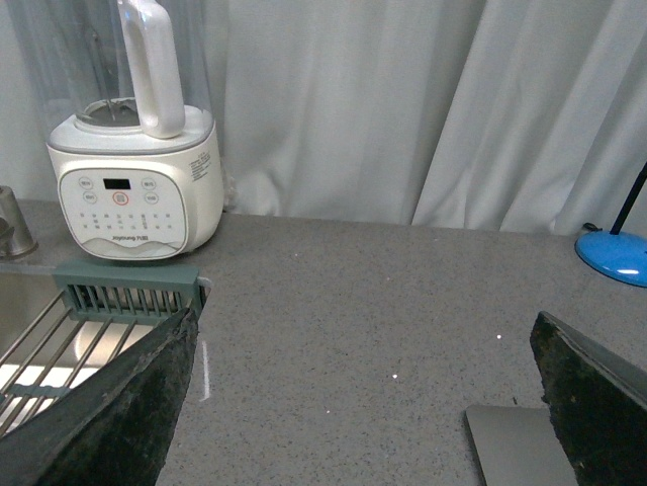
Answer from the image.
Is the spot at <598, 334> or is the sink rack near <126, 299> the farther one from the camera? sink rack near <126, 299>
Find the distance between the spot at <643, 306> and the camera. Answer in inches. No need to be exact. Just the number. 22
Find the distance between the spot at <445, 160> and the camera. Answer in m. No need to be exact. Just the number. 0.64
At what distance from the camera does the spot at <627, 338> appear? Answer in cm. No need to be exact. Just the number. 50
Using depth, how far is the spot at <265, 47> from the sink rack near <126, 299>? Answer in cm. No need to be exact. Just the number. 42
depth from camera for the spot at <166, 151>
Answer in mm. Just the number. 485
